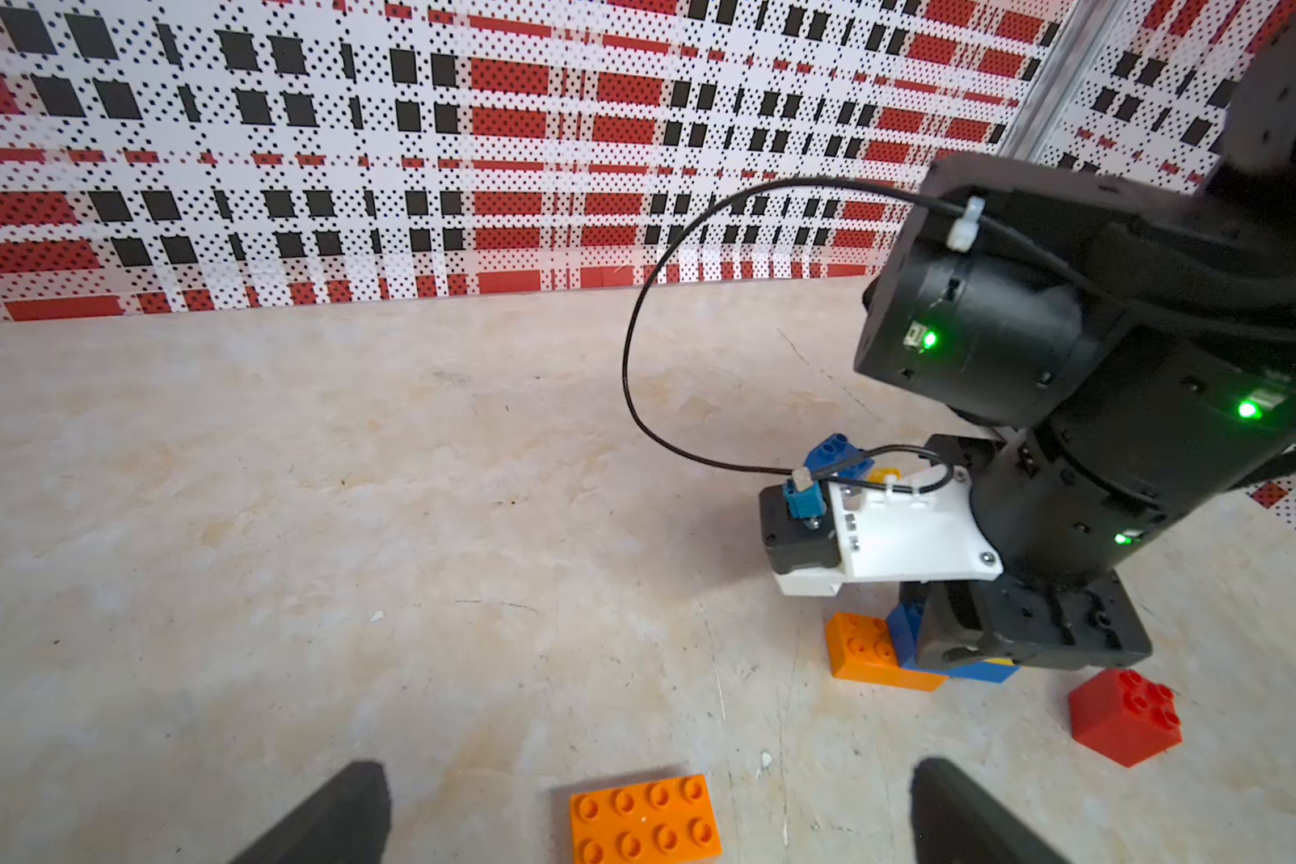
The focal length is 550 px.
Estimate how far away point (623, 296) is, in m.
0.592
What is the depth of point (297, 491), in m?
0.345
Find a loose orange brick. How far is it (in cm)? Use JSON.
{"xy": [645, 834], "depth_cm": 23.3}
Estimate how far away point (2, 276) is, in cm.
40.3
